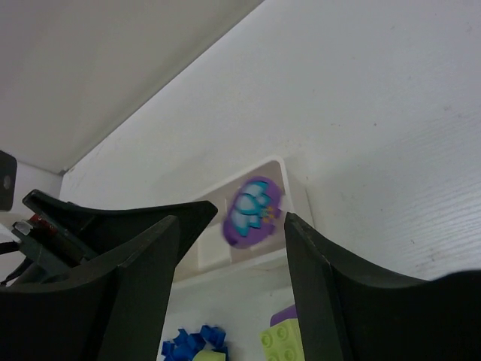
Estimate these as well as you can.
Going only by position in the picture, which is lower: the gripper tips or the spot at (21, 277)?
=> the spot at (21, 277)
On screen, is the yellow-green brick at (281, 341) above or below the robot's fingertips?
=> below
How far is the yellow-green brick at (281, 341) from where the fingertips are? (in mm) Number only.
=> 132
